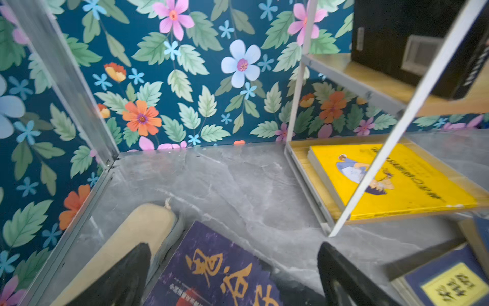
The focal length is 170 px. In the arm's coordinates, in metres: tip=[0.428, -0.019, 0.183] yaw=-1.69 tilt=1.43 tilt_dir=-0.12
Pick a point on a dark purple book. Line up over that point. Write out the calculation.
Dark purple book: pixel (203, 278)
Where the gripper would land: below the picture
Error right in the picture ≈ -0.037 m
Error up in the picture ≈ 0.044 m
Picture right, in the arm's axes = (cos(yaw), sin(yaw)) = (cos(-1.69), sin(-1.69)) = (-0.119, -0.993)
Picture up, in the arm's axes = (-sin(yaw), cos(yaw)) = (0.993, -0.119)
Move = error right × picture right + error up × picture up = -0.037 × (-0.119, -0.993) + 0.044 × (0.993, -0.119) = (0.048, 0.032) m
Target = tip + move = (0.428, -0.019) + (0.048, 0.032) = (0.476, 0.013) m
Distance to move = √(0.048² + 0.032²) = 0.058 m
Lined up before moving (within 0.02 m)? 0.058 ≥ 0.02, so no
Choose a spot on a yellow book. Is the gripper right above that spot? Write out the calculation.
Yellow book: pixel (391, 182)
Where the gripper would land: below the picture
Error right in the picture ≈ 0.272 m
Error up in the picture ≈ 0.162 m
Picture right, in the arm's axes = (cos(yaw), sin(yaw)) = (cos(-1.69), sin(-1.69)) = (-0.119, -0.993)
Picture up, in the arm's axes = (-sin(yaw), cos(yaw)) = (0.993, -0.119)
Move = error right × picture right + error up × picture up = 0.272 × (-0.119, -0.993) + 0.162 × (0.993, -0.119) = (0.128, -0.289) m
Target = tip + move = (0.428, -0.019) + (0.128, -0.289) = (0.556, -0.308) m
Distance to move = √(0.128² + (-0.289)²) = 0.316 m
Lined up (within 0.02 m)? 0.316 ≥ 0.02, so no
